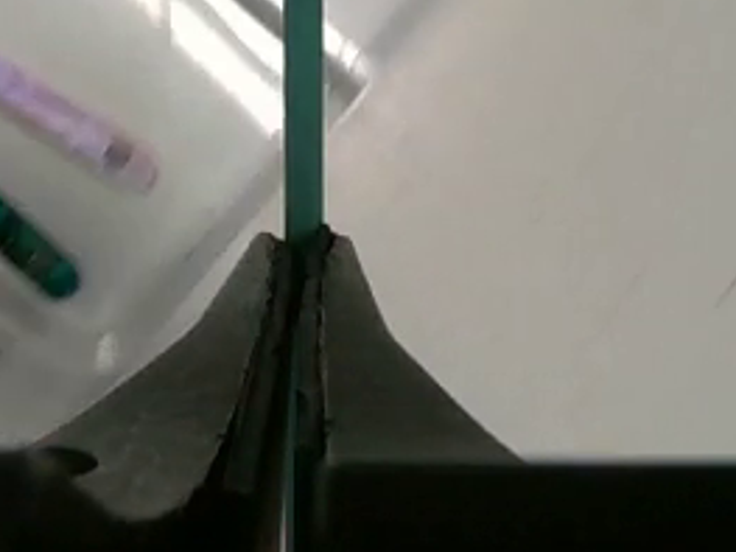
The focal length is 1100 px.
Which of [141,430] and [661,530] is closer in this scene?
[661,530]

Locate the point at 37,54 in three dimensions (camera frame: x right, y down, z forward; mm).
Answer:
(-88, -59, 285)

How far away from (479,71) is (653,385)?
4.47 inches

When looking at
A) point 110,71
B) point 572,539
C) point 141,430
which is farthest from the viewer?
point 110,71

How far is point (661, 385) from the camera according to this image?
1.150 feet

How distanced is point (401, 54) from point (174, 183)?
7.4 cm

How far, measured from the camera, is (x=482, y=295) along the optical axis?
331 mm

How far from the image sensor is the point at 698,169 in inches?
13.35

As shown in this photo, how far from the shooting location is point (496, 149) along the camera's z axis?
0.323 meters

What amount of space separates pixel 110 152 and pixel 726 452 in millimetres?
215

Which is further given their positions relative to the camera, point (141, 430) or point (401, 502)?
point (141, 430)

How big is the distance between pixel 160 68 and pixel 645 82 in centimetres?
14.5

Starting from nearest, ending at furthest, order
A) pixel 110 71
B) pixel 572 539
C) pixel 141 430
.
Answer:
pixel 572 539
pixel 141 430
pixel 110 71

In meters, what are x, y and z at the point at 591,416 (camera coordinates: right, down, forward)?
(0.069, 0.042, 0.347)

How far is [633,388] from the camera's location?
0.348m

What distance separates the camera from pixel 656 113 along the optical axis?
332mm

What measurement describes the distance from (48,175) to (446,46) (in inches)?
4.62

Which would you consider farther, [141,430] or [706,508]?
[141,430]

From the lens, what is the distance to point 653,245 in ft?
1.118

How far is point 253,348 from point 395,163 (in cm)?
22.1

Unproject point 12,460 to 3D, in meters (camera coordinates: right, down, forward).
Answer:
(-0.011, 0.006, 0.035)

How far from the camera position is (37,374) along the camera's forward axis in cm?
30.2

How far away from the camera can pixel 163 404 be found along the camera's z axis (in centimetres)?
8.8
